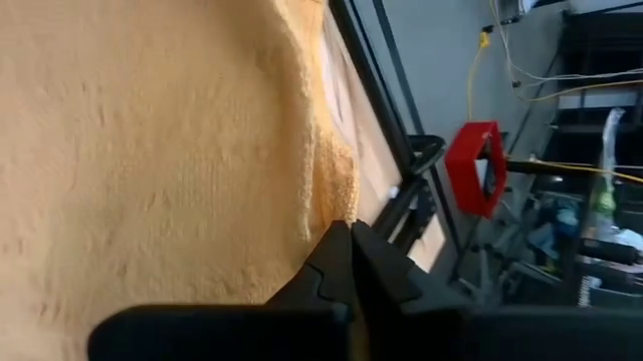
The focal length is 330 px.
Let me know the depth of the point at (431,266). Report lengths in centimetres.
53.6 centimetres
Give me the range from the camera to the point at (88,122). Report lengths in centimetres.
18.7 centimetres
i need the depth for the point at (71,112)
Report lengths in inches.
7.3 inches
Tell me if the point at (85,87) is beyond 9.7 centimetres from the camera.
yes
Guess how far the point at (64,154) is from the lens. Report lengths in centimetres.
18.3 centimetres
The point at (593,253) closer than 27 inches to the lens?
no
